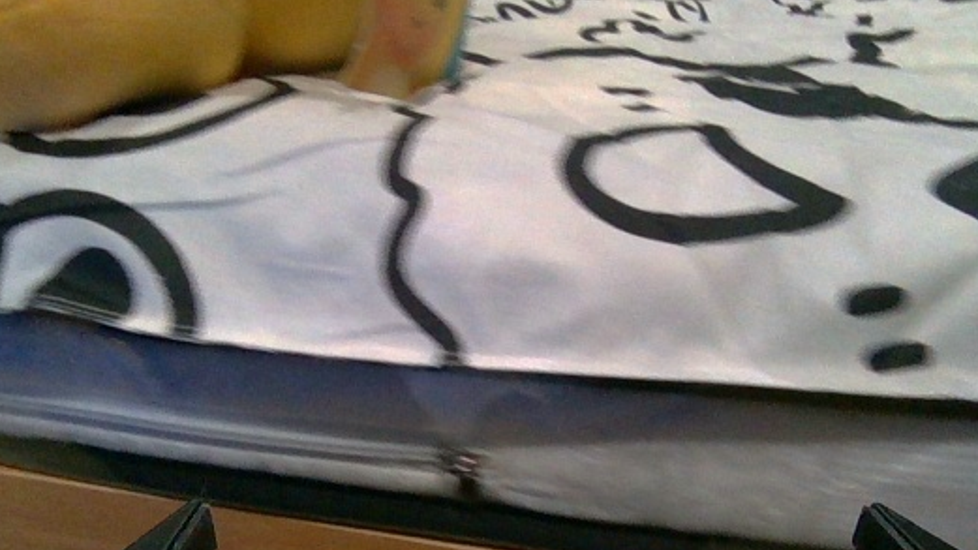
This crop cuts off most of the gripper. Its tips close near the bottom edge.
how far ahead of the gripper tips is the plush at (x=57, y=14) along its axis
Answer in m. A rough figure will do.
Something like 0.18 metres.
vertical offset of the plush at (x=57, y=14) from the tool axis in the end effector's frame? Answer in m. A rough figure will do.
You'd move 0.05 metres up.
